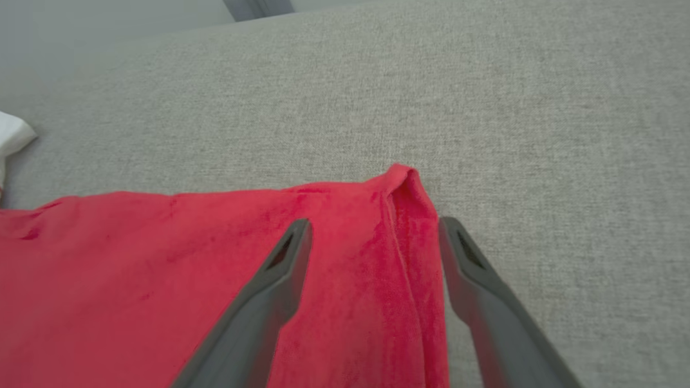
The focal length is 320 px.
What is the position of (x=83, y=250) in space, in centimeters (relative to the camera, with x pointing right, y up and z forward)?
(-12.8, -2.8, 15.8)

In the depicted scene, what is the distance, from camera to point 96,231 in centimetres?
16.1

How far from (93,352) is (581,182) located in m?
0.216

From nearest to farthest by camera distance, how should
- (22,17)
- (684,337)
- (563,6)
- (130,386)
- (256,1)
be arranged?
(684,337) < (130,386) < (563,6) < (256,1) < (22,17)

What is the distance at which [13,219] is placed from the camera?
0.588 feet

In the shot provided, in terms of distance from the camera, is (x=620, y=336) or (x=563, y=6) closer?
(x=620, y=336)

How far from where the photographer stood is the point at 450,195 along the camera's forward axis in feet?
0.444

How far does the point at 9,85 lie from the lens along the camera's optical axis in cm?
27.8

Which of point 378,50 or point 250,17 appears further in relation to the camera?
point 250,17

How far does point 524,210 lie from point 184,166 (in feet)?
0.554

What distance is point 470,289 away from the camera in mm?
77

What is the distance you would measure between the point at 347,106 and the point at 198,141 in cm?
8.6

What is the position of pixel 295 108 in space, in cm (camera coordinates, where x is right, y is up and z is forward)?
(-2.7, 4.7, 17.9)

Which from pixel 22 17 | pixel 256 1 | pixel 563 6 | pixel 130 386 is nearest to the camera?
pixel 130 386

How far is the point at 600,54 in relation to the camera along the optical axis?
0.153 meters

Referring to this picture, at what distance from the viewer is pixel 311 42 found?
208mm

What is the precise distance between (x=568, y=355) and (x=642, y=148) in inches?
3.71

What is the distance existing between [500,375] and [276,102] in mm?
168

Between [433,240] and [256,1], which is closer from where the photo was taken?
[433,240]

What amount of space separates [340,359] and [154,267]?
93 mm

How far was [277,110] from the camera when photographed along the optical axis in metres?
0.181

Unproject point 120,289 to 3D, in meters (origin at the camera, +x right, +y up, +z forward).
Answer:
(-0.099, -0.042, 0.143)

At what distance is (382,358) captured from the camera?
0.358 feet
